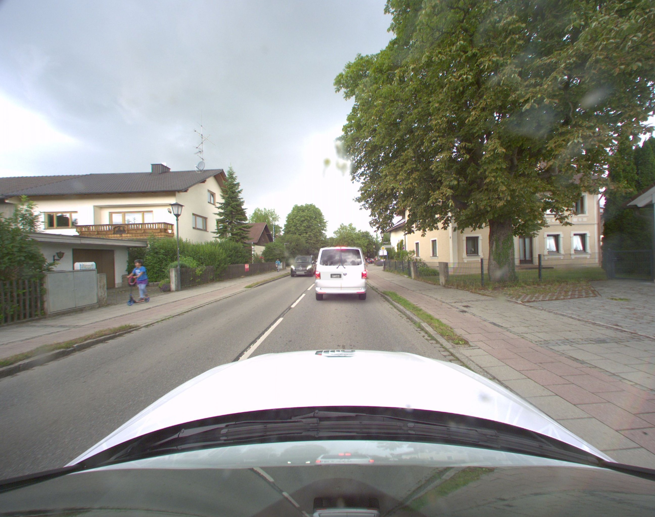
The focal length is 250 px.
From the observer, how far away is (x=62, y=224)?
21.7m

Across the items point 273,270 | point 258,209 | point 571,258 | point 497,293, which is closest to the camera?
point 497,293

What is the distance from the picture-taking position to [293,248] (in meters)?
42.5

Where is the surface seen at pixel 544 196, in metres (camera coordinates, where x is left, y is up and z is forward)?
(-7.27, 2.04, 8.40)

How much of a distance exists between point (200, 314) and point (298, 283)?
29.4 ft

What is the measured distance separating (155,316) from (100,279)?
290cm

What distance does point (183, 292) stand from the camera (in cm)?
1141

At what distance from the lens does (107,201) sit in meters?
18.9

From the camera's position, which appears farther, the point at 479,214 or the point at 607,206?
the point at 607,206

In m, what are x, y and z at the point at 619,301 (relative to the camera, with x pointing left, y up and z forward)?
(-7.03, -1.07, 6.00)

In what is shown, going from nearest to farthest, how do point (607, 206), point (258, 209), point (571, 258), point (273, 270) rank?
1. point (607, 206)
2. point (571, 258)
3. point (273, 270)
4. point (258, 209)

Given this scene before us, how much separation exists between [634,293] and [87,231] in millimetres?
28657

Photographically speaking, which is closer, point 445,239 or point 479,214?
point 479,214

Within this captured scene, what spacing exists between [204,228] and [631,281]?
2700cm

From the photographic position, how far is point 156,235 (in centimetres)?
1785

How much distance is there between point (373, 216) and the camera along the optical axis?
11.3 meters

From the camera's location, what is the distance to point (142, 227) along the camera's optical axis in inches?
702

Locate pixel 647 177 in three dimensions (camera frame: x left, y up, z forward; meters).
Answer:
(-14.16, 3.54, 11.01)

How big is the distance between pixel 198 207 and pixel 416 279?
19331mm

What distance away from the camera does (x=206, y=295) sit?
10.9 metres

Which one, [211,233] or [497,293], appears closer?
[497,293]

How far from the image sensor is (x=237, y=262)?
20.4 m

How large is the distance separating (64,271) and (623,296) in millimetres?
15593
